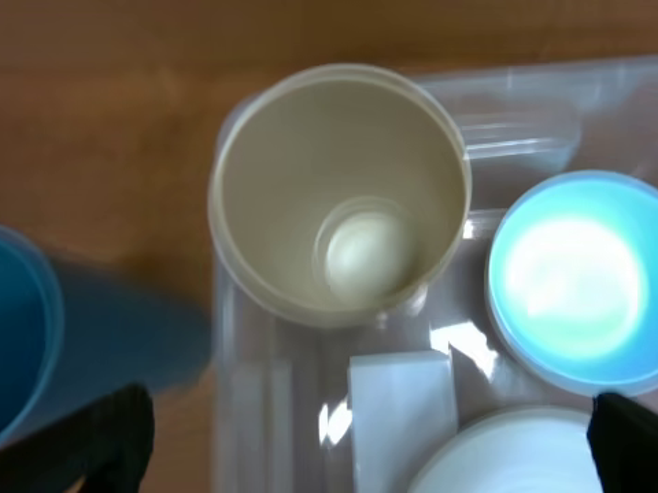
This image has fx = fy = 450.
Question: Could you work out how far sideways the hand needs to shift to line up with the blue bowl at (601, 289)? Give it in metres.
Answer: right by 0.140 m

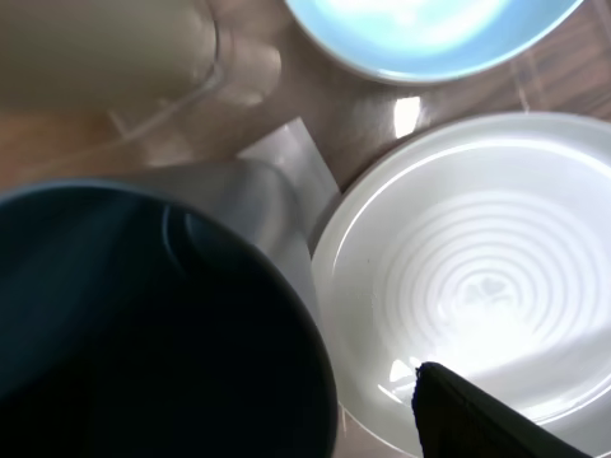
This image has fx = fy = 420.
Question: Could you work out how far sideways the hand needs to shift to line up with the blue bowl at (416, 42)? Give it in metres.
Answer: right by 0.074 m

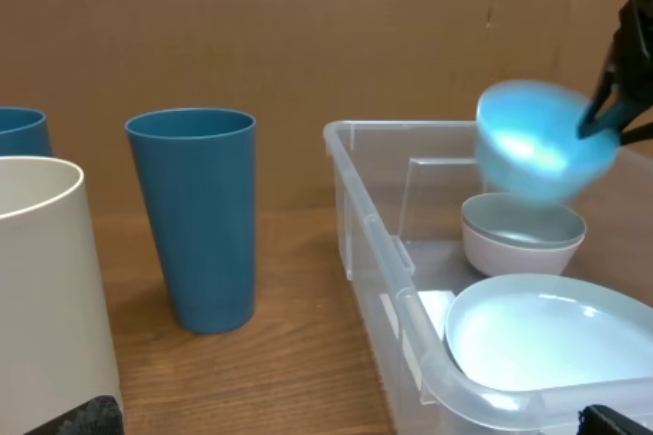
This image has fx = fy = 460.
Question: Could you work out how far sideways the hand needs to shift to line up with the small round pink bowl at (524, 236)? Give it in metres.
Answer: right by 0.167 m

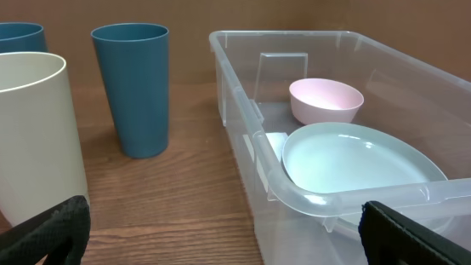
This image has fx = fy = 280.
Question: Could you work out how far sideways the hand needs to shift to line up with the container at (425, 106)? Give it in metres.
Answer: right by 0.259 m

